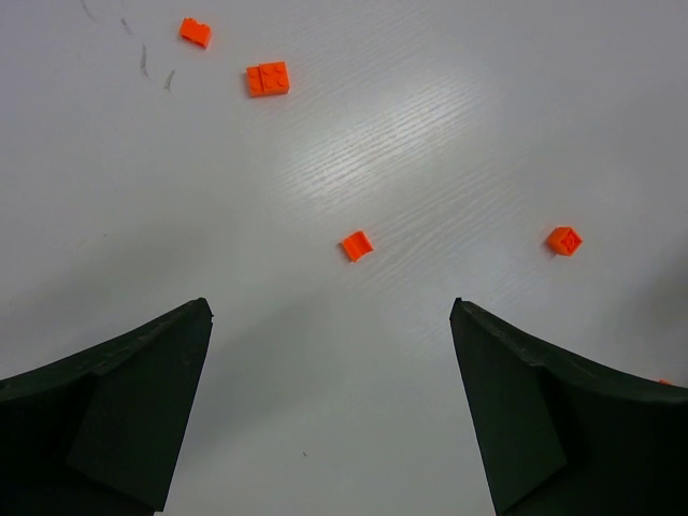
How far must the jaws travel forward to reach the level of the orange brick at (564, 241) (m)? 0.128 meters or so.
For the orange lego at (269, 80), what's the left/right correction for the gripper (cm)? Looks like 4.0 centimeters left.
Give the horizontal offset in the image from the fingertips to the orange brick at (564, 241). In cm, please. About 16.9 centimeters right.
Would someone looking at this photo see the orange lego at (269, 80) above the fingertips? Yep.
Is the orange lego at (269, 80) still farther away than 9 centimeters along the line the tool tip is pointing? yep
